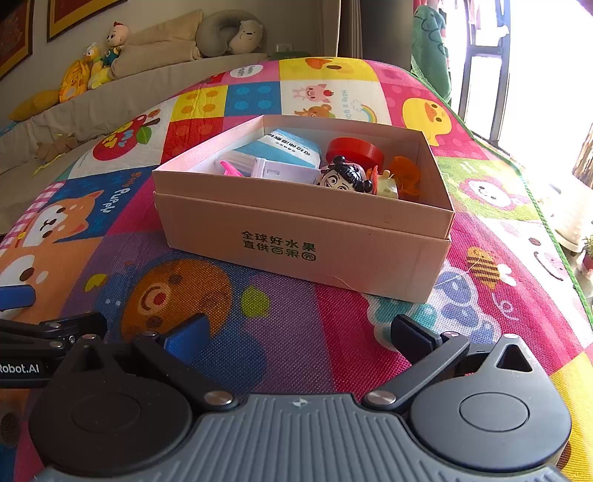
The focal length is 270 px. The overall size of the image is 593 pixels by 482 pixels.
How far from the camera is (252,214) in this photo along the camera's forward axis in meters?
0.16

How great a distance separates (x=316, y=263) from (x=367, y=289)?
1.45 inches

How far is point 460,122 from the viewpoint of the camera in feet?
1.56

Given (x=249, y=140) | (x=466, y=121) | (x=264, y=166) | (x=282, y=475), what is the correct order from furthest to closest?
1. (x=466, y=121)
2. (x=249, y=140)
3. (x=264, y=166)
4. (x=282, y=475)

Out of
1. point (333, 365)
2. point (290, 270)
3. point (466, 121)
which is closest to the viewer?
point (333, 365)

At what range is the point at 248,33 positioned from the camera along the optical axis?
0.94 meters

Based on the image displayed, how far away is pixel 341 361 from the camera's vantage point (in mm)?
138

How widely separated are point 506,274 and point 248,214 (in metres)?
0.21

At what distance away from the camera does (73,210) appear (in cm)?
28.2

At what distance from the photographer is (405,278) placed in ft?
0.52

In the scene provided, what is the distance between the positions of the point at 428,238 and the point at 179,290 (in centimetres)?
16.1

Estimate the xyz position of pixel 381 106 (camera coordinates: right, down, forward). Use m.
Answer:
(0.154, -0.272, 0.457)

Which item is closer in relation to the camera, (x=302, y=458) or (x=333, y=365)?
(x=302, y=458)

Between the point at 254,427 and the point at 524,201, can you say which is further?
the point at 524,201

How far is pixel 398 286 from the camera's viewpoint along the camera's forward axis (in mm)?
163

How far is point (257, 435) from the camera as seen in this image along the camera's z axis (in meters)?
0.04

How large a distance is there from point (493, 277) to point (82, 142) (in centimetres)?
166.4

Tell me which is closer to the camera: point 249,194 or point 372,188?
point 249,194

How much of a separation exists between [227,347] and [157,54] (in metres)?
1.36

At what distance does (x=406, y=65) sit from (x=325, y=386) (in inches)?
47.69

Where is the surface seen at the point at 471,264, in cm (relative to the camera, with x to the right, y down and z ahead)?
(14.1, 1.1, 19.5)

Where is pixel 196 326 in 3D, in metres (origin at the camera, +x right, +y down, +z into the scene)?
(-0.047, 0.034, 0.116)

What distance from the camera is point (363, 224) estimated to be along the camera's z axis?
147mm
